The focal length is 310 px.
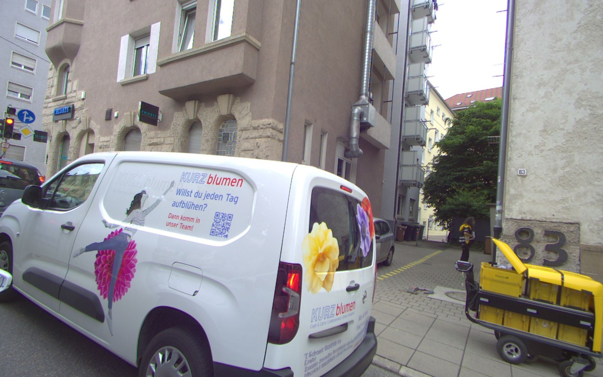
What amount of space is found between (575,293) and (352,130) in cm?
832

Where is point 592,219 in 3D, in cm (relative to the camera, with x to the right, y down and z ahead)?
(425, 32, 455)

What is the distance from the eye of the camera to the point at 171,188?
2.38 meters

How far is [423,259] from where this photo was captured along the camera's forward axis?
11849 millimetres

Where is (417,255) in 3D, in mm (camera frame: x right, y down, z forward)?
(4650, 2287, 12611)

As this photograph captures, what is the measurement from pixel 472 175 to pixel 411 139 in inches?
214

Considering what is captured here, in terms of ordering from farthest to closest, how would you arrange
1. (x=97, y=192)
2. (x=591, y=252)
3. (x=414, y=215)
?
(x=414, y=215)
(x=591, y=252)
(x=97, y=192)

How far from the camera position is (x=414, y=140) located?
797 inches

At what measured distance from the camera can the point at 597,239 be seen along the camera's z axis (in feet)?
14.7

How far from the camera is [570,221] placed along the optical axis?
4.66 m

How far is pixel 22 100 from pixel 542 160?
3940 cm

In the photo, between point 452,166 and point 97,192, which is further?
point 452,166

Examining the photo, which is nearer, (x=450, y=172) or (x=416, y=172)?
(x=416, y=172)

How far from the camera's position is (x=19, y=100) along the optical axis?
94.3 ft

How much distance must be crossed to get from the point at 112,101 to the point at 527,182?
13.7 metres

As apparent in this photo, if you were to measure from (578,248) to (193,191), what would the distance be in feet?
17.7

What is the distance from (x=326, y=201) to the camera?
1.87 meters

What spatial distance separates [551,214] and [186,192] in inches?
211

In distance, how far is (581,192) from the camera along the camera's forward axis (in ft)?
15.2

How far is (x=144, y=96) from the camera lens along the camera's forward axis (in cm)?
1108

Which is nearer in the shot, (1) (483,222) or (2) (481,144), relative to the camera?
(1) (483,222)

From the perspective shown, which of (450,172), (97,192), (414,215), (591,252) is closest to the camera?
(97,192)

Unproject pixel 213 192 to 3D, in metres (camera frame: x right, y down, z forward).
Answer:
(-0.63, -0.03, 2.19)
